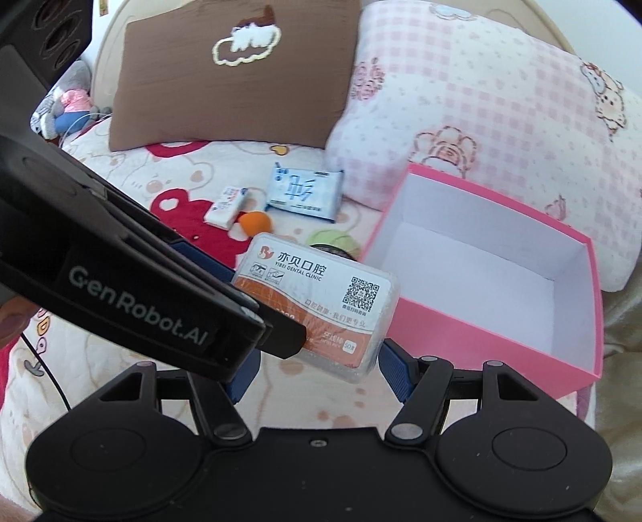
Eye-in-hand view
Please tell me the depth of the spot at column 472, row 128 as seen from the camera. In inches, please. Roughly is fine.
~14 in.
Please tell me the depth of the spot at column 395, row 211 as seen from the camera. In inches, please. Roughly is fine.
~14 in.
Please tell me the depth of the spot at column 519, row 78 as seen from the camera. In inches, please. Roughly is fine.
~11 in.
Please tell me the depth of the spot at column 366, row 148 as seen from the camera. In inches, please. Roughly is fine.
~16 in.
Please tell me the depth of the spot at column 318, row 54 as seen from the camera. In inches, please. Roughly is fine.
~15 in.
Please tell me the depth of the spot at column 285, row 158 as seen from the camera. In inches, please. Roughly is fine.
~21 in.
